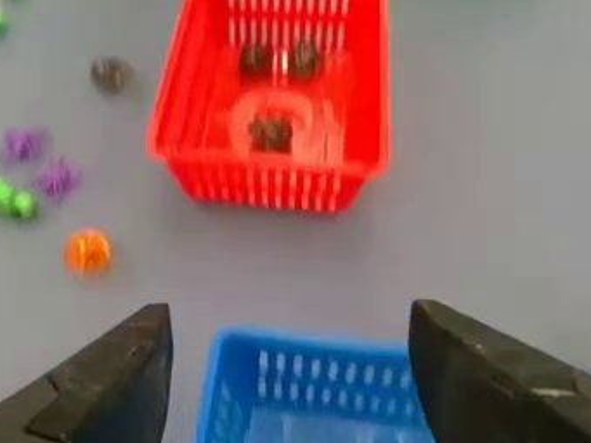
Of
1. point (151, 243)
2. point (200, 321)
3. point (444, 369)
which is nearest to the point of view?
point (444, 369)

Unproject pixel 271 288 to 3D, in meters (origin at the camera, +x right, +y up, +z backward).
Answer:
(-0.013, -0.034, -0.287)

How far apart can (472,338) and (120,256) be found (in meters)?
0.236

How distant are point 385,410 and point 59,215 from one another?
0.199 metres

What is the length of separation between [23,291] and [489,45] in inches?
13.04

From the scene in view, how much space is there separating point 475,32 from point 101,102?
0.256m

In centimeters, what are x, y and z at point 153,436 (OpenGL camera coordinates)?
(-2.3, -3.5, -8.8)

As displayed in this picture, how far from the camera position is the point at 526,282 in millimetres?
296

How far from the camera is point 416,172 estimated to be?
33.2 centimetres

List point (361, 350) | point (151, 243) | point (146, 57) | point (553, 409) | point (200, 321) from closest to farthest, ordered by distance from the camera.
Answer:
point (553, 409) < point (361, 350) < point (200, 321) < point (151, 243) < point (146, 57)

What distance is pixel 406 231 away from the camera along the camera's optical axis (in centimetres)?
31.0

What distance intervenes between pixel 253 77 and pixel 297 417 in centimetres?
21.4

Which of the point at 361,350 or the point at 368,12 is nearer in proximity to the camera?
the point at 361,350

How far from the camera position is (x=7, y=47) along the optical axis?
0.373 m

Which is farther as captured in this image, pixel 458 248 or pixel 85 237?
pixel 458 248

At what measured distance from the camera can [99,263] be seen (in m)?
0.283

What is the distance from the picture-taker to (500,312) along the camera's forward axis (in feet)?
0.942

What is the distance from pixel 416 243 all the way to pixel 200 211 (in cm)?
11.8

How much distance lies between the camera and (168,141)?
280mm

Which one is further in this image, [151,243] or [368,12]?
[368,12]

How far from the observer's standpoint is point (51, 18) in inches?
15.41

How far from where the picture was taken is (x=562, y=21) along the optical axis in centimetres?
40.9

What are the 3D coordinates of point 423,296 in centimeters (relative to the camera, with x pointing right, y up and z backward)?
(6.3, -3.8, -28.9)
